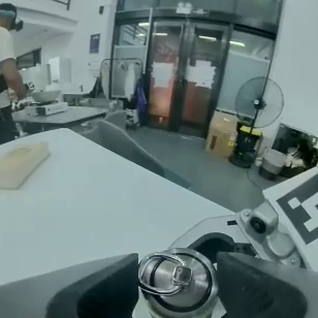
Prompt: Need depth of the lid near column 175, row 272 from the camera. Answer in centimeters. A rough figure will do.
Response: 8

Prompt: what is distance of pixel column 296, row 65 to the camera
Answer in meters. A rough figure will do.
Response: 1.93

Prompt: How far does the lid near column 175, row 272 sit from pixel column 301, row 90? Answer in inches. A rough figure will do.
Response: 133

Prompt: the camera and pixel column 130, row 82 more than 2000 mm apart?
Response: yes

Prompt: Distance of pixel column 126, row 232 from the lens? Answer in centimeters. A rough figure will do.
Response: 25

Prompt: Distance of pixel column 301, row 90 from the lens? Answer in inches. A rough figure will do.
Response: 79

